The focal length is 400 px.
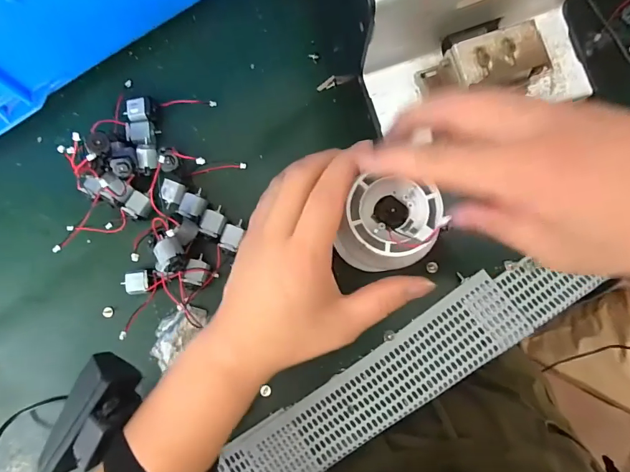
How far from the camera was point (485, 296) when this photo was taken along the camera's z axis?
1.015ft

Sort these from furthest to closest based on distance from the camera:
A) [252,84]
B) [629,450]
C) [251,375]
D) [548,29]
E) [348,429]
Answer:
[629,450] → [252,84] → [348,429] → [548,29] → [251,375]

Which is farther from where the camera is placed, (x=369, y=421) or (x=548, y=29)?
(x=369, y=421)

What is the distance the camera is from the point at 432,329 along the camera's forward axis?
308 millimetres

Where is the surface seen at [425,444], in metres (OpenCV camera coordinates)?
(0.084, 0.161, 0.315)

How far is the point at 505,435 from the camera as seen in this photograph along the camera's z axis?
1.068 ft

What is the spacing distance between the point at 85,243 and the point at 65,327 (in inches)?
2.89

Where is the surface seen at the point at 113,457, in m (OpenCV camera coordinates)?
(-0.115, 0.126, 0.216)

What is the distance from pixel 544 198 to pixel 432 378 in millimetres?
192

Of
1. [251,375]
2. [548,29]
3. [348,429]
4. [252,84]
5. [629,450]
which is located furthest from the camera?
[629,450]

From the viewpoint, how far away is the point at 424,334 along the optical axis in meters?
0.307

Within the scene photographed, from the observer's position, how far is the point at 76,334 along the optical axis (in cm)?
31.9

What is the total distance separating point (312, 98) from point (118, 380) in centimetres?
25.0

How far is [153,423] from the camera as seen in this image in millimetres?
216

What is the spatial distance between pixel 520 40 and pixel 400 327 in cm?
19.8

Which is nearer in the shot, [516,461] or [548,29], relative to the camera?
[548,29]

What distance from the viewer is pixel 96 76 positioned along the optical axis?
327 mm

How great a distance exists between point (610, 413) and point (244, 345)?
88.4 cm

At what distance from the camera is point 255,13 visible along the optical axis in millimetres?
334

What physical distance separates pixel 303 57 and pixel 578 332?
0.837m

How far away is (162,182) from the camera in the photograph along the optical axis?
1.003 feet

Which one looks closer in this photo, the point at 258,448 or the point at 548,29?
the point at 548,29

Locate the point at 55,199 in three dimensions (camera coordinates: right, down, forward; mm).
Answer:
(-225, -32, 327)
